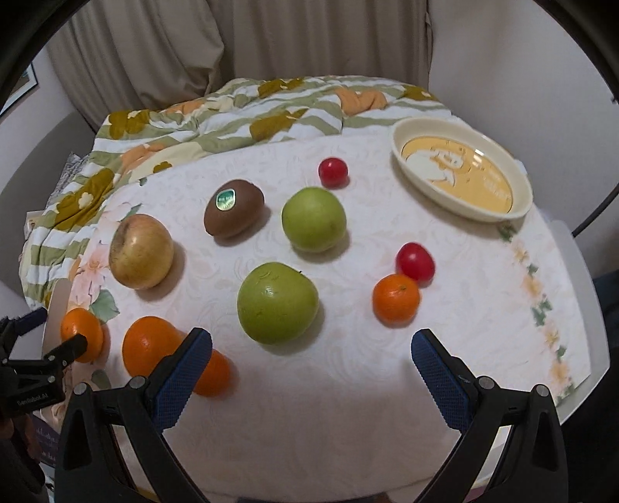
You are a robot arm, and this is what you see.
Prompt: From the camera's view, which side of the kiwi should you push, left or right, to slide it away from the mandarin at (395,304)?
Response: Right.

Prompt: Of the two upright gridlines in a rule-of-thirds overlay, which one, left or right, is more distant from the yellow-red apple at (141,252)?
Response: Right.

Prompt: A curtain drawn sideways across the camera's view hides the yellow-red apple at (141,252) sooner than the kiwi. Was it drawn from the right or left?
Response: Left.

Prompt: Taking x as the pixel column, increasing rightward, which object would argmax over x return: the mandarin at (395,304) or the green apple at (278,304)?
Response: The mandarin.

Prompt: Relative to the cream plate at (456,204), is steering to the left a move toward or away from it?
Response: Away from.

